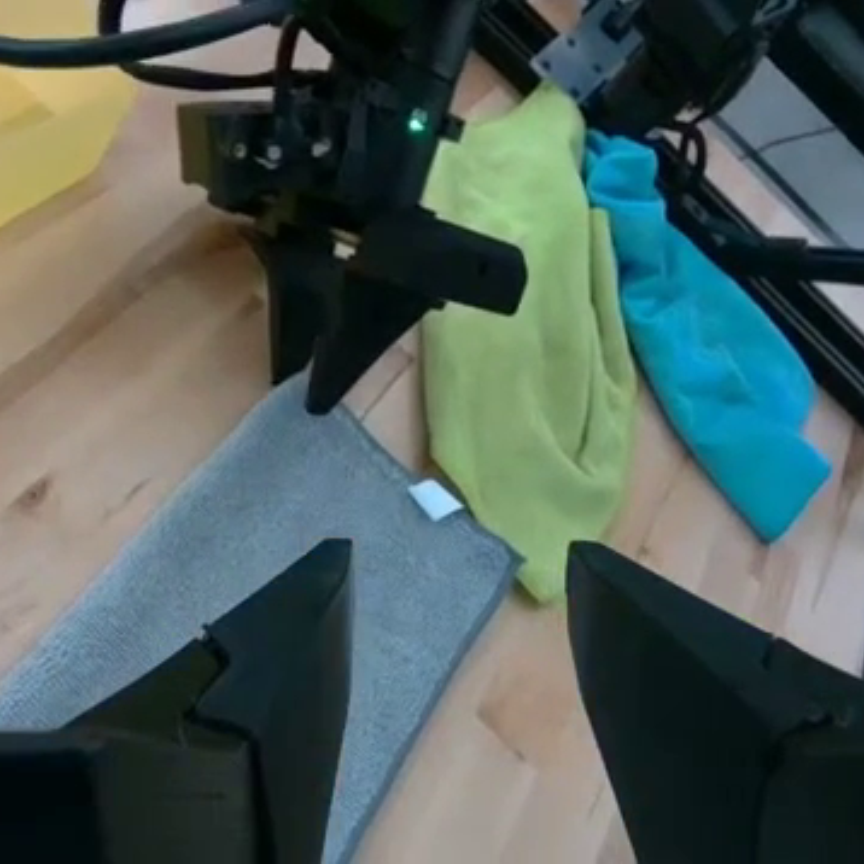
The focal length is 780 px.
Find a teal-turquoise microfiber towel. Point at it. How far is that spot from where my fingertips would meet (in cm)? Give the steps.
Where the fingertips would meet: pixel (463, 574), depth ≈ 11.0 cm
Teal-turquoise microfiber towel: pixel (725, 368), depth ≈ 54.0 cm
Ahead = object depth − fingertip depth = 54.0 − 11.0 = 43.0 cm
Right of the fingertips ≈ 22.2 cm
Down from the fingertips ≈ -6.7 cm
Total distance = √(ahead² + right² + down²) = √(43.0² + 22.2² + (-6.7)²) = 48.9 cm
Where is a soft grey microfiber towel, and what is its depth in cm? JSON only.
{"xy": [300, 486], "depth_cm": 37.5}
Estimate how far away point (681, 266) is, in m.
0.581
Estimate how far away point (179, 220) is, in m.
0.409
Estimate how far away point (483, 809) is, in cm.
35.4
